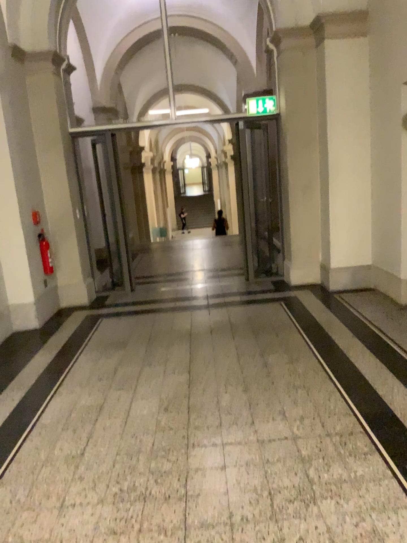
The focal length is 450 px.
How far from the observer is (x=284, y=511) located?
2035 mm

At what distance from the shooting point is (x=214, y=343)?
415cm

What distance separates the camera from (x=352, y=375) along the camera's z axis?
3.25 m

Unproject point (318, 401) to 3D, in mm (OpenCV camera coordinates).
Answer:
(751, 880, 2951)

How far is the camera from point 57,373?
3.76m

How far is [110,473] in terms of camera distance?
7.89 feet

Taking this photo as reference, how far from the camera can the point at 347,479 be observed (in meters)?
2.20

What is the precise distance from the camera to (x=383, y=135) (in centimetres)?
470

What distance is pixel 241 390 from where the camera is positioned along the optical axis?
10.5 ft

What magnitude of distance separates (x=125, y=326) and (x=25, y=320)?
1.13 m

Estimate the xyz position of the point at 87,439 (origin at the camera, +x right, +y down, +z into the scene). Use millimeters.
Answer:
(-701, 1051, 2748)

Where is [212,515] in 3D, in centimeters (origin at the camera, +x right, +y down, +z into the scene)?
(4, 113, 206)

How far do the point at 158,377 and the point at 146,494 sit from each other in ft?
4.34

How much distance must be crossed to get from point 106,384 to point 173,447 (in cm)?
108

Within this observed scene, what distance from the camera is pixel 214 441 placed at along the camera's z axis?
8.59 feet

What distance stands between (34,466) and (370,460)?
1.81 m

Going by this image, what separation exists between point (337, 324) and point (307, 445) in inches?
80.4

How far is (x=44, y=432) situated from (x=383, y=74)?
444 cm
